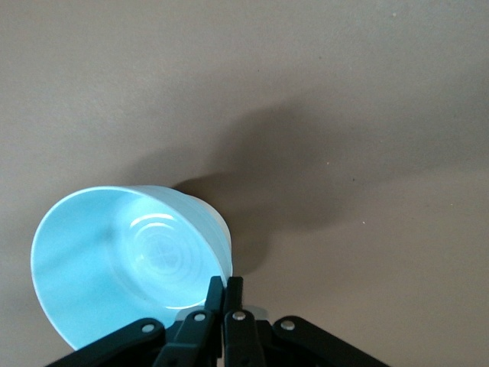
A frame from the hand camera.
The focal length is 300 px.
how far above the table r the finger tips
The fingertips are 11.8 centimeters off the table.
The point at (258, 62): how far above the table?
Relative to the table, the height of the point at (258, 62) is 0.0 centimeters.
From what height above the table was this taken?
The lens's height over the table is 23.6 centimeters.
